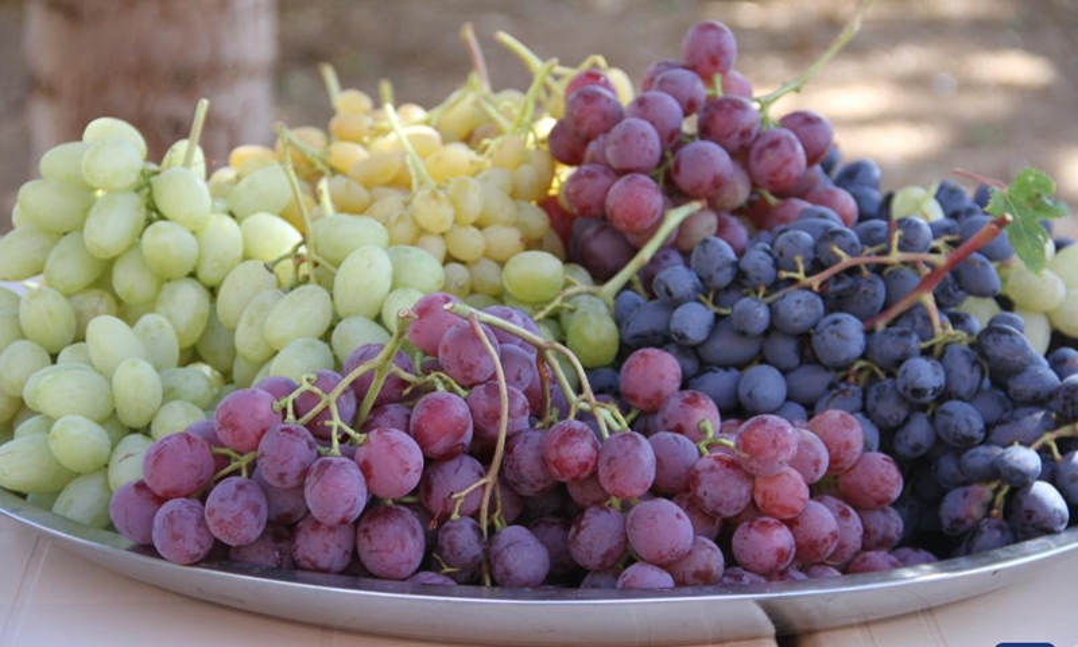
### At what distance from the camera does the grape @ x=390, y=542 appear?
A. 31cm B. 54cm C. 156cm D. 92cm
B

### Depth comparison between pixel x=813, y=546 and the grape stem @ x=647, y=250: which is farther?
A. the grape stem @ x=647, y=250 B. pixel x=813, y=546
A

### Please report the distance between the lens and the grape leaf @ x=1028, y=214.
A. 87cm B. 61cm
B

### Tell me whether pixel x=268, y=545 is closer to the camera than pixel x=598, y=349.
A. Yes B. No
A

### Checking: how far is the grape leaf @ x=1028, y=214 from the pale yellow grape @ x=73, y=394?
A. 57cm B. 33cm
B

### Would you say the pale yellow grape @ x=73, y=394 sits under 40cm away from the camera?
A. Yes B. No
B

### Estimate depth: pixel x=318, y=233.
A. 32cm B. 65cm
B

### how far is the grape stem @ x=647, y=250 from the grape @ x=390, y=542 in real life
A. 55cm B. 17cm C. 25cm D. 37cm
B

